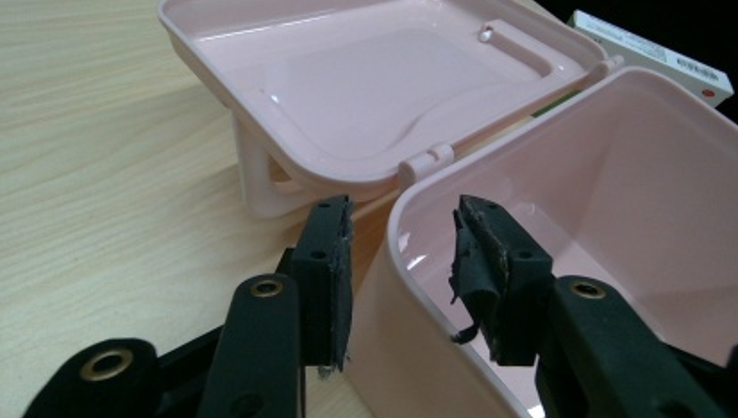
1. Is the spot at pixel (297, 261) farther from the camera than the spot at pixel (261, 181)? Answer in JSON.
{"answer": false}
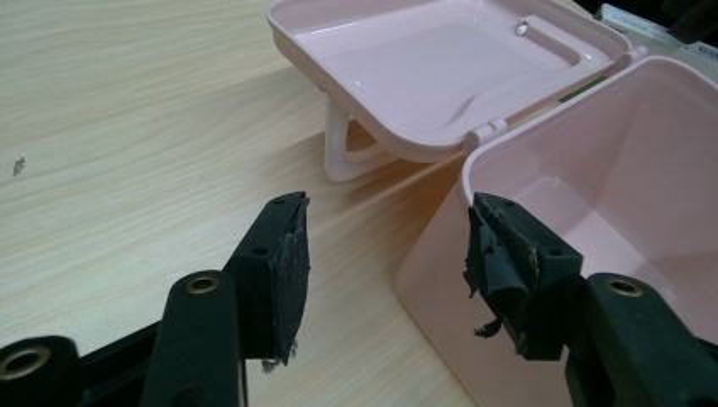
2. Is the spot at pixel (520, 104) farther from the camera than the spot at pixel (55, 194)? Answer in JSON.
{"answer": false}
